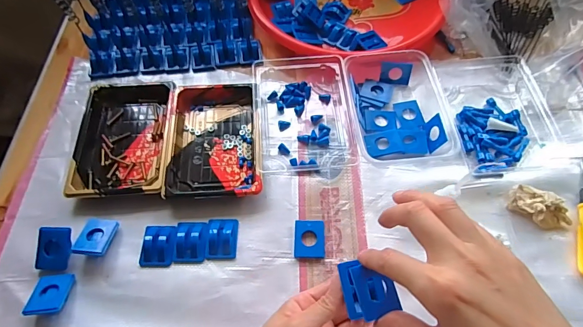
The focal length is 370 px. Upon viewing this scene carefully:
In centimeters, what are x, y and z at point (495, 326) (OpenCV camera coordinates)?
(11.1, 8.8, 20.2)

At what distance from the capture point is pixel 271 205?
1.413ft

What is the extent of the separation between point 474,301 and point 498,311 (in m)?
0.013

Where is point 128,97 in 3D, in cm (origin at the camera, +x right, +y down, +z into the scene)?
(-22.1, -9.0, 50.5)

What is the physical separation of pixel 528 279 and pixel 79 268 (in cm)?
41.0

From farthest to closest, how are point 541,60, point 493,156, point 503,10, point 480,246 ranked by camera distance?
1. point 503,10
2. point 541,60
3. point 493,156
4. point 480,246

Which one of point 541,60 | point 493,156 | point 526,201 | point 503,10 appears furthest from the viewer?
point 503,10

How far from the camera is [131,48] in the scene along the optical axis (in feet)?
1.787

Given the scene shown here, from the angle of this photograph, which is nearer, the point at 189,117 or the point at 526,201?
the point at 526,201

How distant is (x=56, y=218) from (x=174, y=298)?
16.9 centimetres

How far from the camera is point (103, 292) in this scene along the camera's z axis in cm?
38.5

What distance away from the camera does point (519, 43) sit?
0.538 metres

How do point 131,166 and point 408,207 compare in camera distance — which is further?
point 131,166

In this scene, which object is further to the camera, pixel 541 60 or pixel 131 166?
pixel 541 60

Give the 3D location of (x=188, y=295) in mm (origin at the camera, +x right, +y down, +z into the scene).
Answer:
(-106, 136, 382)

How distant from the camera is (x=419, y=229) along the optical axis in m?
0.248

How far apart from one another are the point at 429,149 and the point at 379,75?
5.02 inches

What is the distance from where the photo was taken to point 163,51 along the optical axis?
0.541m

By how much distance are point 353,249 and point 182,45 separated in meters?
0.378

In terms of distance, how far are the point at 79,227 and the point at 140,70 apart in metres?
0.242

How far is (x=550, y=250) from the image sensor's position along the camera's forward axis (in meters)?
0.400

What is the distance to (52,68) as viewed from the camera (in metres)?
0.539

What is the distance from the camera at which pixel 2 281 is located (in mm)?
390
